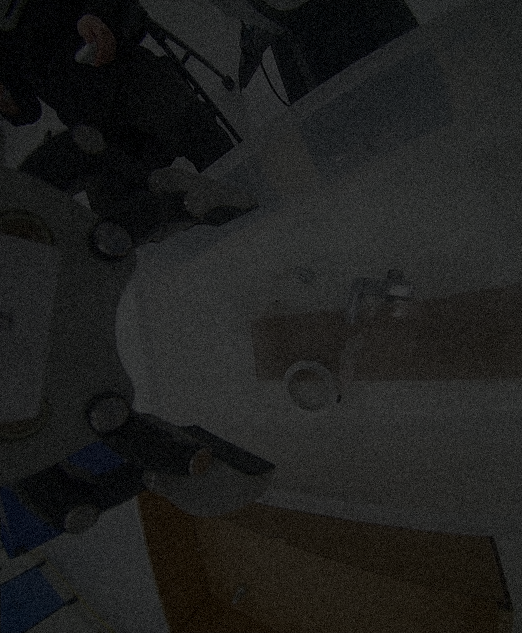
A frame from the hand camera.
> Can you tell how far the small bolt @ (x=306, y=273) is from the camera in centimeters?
20.4 centimeters.
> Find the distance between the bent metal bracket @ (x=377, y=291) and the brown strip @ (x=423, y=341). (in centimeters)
4.9 centimeters.
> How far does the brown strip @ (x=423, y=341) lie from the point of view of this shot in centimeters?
16.6 centimeters.
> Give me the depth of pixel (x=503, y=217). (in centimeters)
13.8 centimeters.
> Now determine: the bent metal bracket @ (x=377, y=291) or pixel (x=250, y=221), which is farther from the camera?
Pixel (x=250, y=221).
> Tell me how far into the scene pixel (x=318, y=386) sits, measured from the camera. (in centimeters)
20.4 centimeters.
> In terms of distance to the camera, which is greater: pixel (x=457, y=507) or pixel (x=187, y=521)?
Pixel (x=187, y=521).
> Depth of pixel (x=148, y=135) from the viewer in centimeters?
75.1 centimeters.
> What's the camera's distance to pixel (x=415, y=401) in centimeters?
17.2 centimeters.
